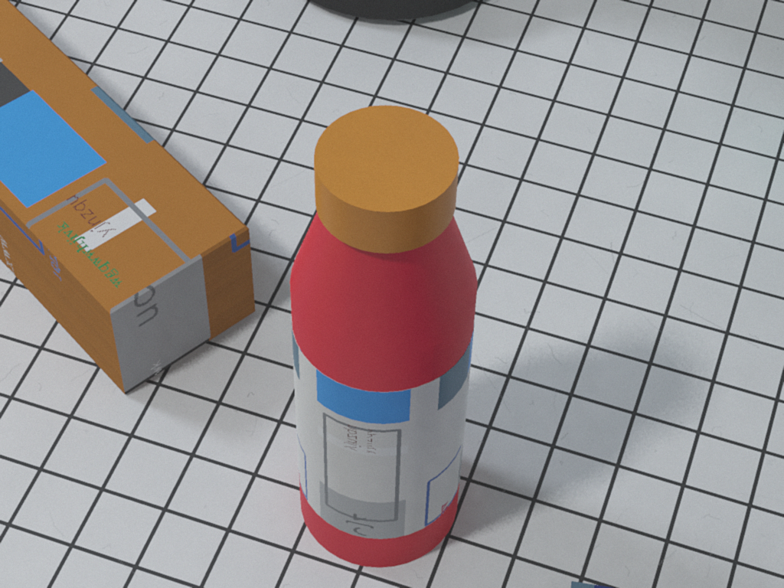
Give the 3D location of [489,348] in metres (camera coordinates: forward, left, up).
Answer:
(0.483, -0.028, -0.016)

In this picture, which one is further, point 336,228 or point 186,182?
point 186,182

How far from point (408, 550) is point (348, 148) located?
0.130m

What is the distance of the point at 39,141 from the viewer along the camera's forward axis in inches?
18.82

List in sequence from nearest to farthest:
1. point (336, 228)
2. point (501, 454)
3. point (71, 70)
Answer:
point (336, 228) < point (501, 454) < point (71, 70)

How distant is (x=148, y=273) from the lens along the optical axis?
0.449m

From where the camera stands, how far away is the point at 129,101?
542 mm

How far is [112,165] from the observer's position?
0.473 m

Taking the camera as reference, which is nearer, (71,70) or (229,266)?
(229,266)

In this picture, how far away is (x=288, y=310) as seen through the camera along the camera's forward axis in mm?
491

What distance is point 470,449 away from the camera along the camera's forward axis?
0.462 m

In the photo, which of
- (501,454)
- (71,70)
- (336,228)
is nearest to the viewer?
(336,228)

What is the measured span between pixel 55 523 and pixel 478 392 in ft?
0.399

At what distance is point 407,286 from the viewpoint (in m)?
0.356

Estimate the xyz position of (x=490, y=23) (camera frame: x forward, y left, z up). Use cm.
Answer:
(56.8, -3.3, 9.1)

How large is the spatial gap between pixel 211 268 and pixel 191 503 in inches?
2.52

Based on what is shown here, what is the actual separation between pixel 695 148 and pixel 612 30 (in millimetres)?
58

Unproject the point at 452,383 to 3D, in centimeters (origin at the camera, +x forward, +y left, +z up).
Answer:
(38.6, -1.4, -2.0)

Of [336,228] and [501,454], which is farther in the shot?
[501,454]

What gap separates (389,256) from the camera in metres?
0.351

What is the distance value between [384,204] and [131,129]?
163 millimetres

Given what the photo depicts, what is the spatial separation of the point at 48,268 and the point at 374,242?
5.90 inches

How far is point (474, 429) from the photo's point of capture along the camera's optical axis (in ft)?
1.529
